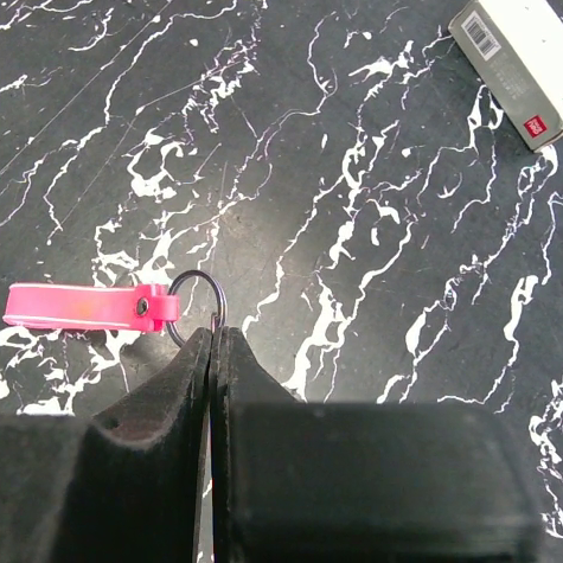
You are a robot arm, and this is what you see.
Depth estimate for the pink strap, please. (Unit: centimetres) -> 22.2 cm
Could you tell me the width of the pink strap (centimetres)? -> 2.1 cm
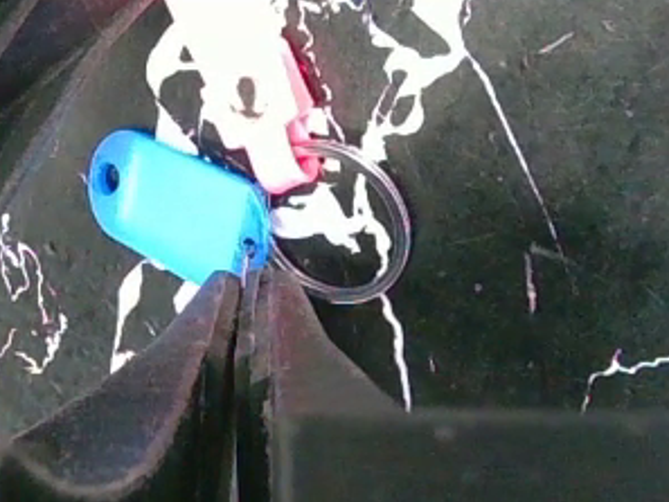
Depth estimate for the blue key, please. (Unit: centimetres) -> 16.2 cm
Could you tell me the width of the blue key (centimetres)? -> 2.1 cm
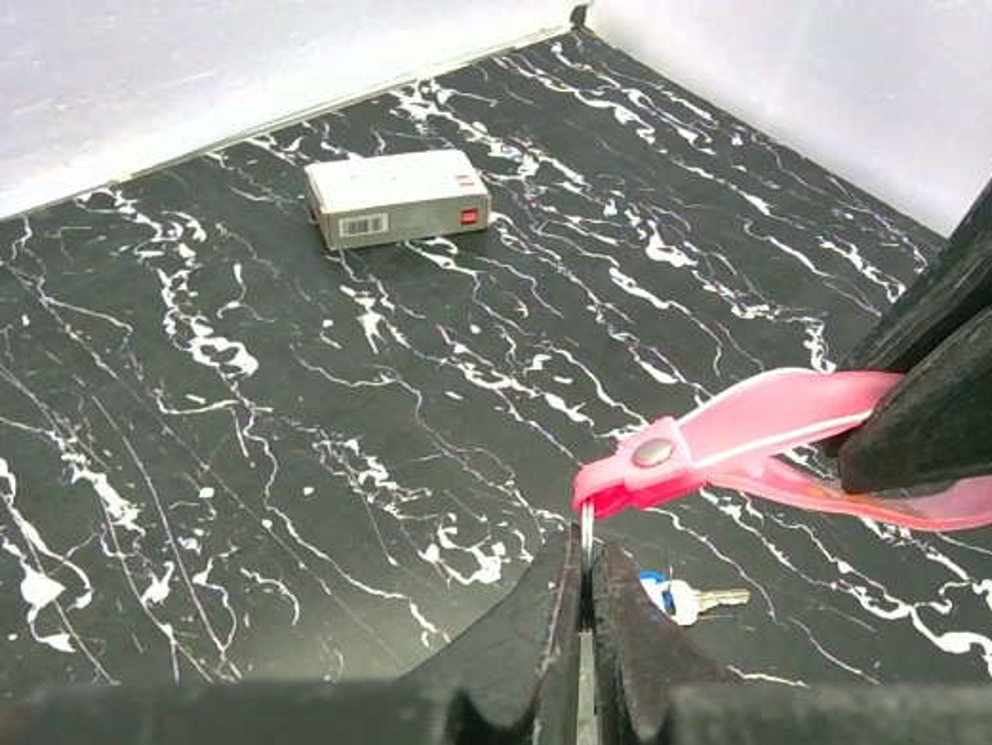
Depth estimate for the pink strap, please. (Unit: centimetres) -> 13.1 cm
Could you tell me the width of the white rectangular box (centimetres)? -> 5.9 cm
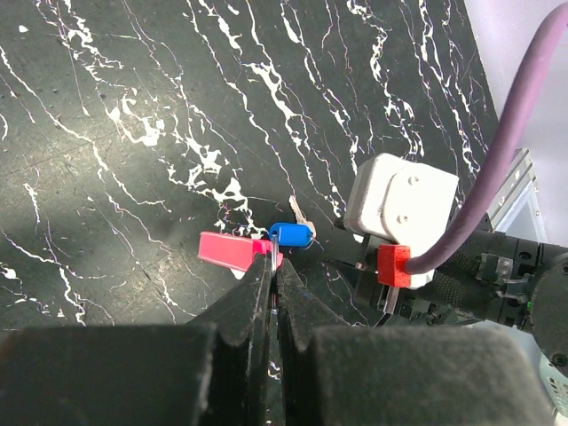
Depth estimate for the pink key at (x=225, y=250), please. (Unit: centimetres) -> 19.9 cm
